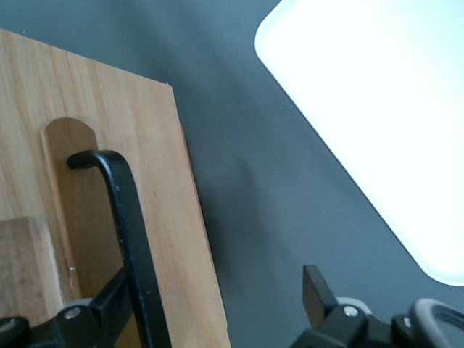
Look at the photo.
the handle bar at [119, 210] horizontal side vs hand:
Left
